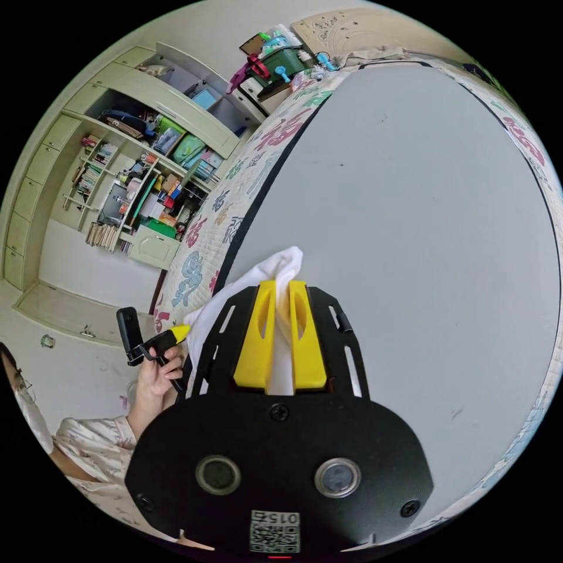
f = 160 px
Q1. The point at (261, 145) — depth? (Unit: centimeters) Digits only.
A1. 49.4

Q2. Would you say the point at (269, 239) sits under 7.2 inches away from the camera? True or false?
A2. False.

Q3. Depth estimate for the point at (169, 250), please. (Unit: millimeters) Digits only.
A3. 2029

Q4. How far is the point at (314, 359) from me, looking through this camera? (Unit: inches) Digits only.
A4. 2.6

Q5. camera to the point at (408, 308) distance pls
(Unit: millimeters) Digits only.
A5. 123

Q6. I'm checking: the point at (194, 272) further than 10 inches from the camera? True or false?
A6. True.

